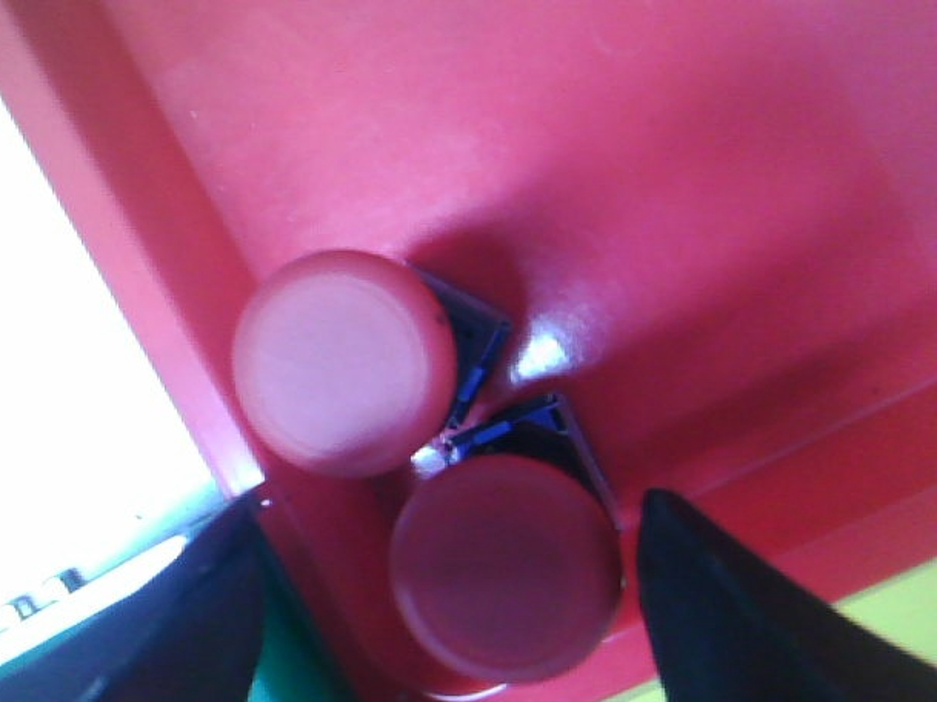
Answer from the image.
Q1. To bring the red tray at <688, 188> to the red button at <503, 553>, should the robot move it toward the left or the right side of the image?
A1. left

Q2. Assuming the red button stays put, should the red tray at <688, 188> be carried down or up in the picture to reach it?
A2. down

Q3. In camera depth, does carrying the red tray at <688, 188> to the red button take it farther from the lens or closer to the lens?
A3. closer

